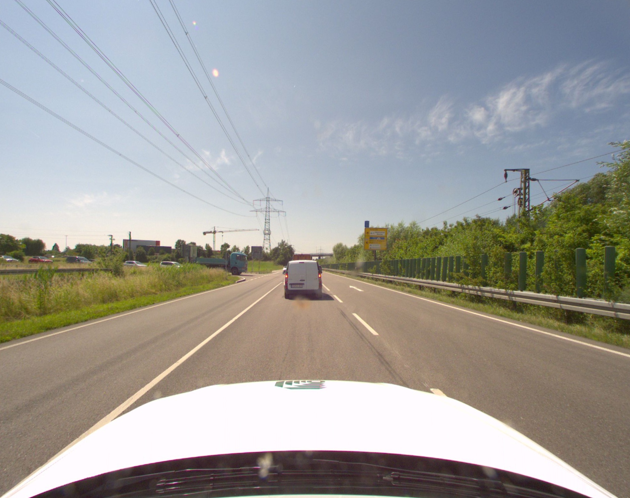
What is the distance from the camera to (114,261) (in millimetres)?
31458

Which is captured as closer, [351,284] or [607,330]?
[607,330]

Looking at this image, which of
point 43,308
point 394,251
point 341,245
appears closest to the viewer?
point 43,308

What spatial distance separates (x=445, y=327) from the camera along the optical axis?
7.54 metres

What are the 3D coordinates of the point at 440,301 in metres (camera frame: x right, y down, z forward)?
(5.15, 2.16, 13.09)

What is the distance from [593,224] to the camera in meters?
12.0

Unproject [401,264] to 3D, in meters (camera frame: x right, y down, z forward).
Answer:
(6.00, 1.12, 22.00)

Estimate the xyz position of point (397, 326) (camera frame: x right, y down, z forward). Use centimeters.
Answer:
(199, 187, 757)

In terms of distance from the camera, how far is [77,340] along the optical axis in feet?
20.3

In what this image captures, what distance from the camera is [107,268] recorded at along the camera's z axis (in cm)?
2817

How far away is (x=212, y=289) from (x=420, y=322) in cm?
1537

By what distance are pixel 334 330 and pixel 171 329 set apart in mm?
3919

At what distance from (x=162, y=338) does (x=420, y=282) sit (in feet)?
46.8

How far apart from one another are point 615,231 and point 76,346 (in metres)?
15.7

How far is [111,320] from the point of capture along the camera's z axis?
842 cm

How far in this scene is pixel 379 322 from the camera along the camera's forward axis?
8.21m

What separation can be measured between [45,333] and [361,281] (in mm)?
24982

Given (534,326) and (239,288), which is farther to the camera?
(239,288)

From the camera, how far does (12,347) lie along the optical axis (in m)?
5.54

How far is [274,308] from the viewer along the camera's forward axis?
35.2ft

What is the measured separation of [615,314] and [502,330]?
81.7 inches

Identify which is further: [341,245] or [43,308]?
[341,245]

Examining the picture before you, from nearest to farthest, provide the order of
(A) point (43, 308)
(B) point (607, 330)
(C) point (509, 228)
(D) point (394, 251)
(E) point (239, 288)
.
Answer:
(B) point (607, 330) → (A) point (43, 308) → (C) point (509, 228) → (E) point (239, 288) → (D) point (394, 251)
